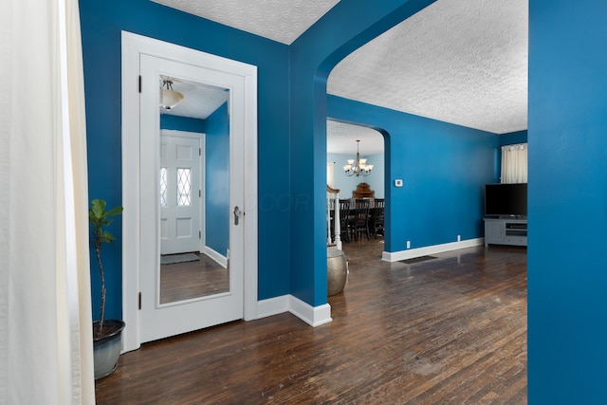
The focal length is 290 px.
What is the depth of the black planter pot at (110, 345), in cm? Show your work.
Edge pixels: (105, 319), (106, 376)
Real span ≈ 34.6 cm
Span in the image = √((106 - 105)² + (376 - 319)²) = 57 px
Depth = focal length · real span / span in the image = 290 · 34.6 / 57 = 176.0 cm
